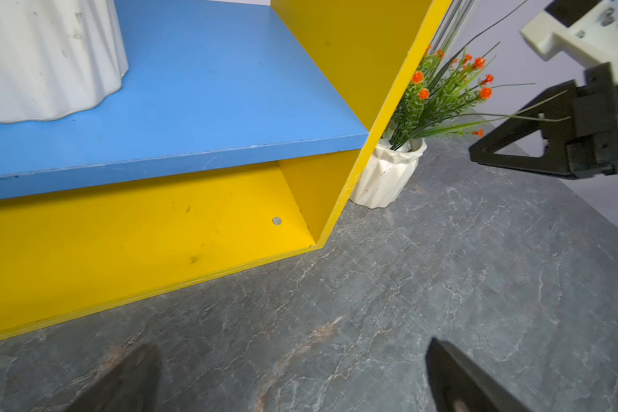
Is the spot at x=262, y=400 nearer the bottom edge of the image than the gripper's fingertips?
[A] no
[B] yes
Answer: [B]
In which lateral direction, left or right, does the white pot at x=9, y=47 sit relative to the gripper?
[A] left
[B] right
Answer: [A]
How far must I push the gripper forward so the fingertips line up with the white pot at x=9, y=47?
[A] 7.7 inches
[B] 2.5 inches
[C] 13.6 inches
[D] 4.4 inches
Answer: [B]
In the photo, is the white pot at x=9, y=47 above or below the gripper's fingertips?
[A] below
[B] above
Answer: [B]
